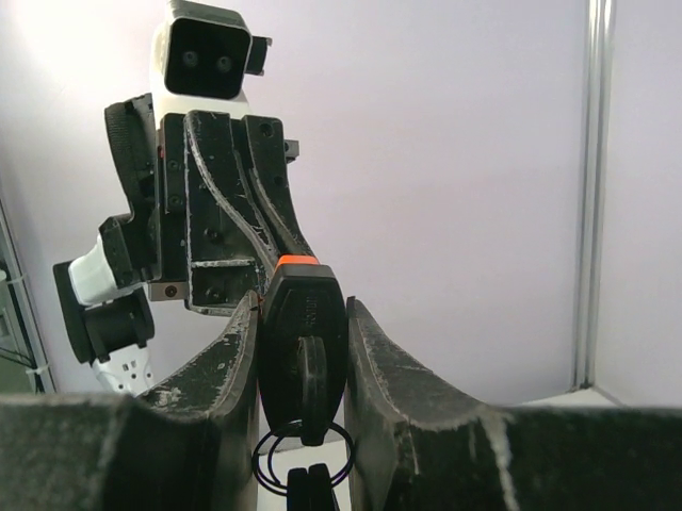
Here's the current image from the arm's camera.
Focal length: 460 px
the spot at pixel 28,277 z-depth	27.6 in
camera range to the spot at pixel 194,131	8.3 in
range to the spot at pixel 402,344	35.3 in
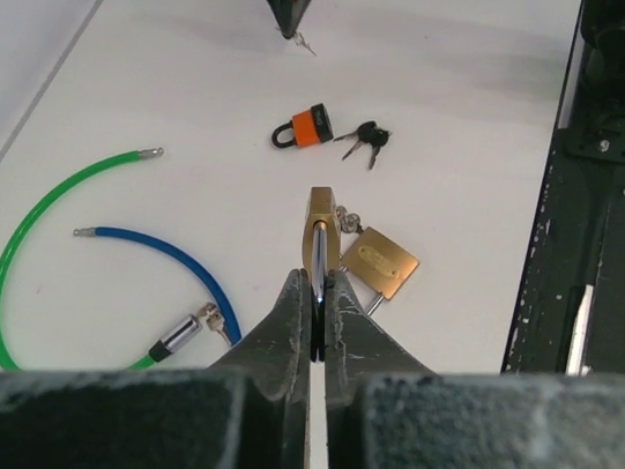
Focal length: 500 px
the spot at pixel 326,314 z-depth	4.2 in
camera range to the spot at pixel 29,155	27.8 in
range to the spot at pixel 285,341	3.6 in
